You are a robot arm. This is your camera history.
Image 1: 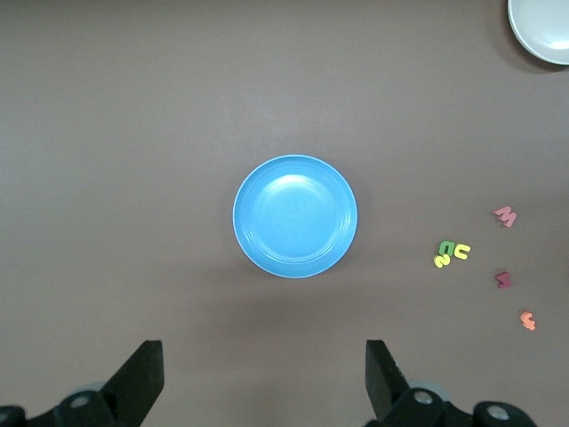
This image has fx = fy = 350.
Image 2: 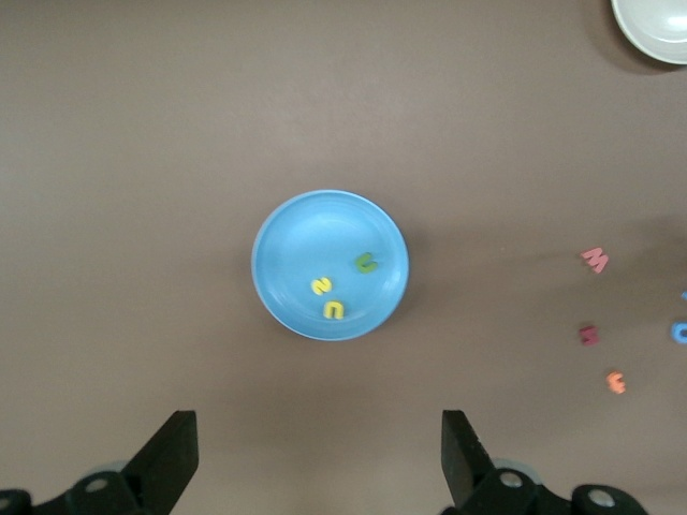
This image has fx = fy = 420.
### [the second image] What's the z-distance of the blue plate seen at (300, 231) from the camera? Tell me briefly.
The blue plate seen at (300, 231) is at a depth of 539 mm.

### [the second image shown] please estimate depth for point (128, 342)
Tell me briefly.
Relative to the camera, point (128, 342) sits at a depth of 579 mm.

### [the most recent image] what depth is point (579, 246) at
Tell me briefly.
The estimated depth of point (579, 246) from the camera is 551 mm.

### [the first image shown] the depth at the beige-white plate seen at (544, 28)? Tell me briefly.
The beige-white plate seen at (544, 28) lies at roughly 537 mm from the camera.

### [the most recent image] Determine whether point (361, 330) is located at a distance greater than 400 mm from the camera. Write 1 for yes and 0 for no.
1

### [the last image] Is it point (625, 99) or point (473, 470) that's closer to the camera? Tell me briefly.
Between point (625, 99) and point (473, 470), the one that comes first in depth is point (473, 470).

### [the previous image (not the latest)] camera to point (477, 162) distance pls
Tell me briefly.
From where the picture was taken, point (477, 162) is about 565 mm away.

